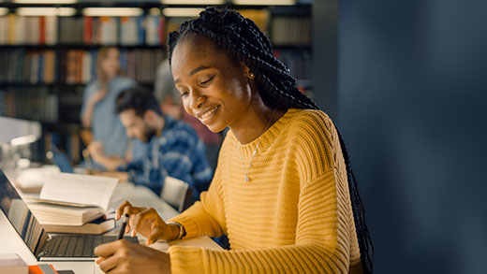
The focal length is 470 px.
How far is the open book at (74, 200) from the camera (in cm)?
163.4
